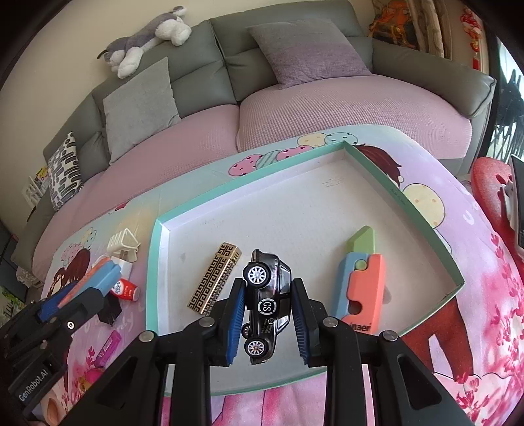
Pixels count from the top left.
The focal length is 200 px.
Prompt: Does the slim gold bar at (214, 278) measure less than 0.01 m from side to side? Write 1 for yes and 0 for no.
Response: 0

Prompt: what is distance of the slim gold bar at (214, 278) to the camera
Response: 19.1 cm

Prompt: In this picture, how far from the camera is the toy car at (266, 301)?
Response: 10.6 cm

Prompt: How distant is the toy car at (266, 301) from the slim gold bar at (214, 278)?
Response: 10.0 cm

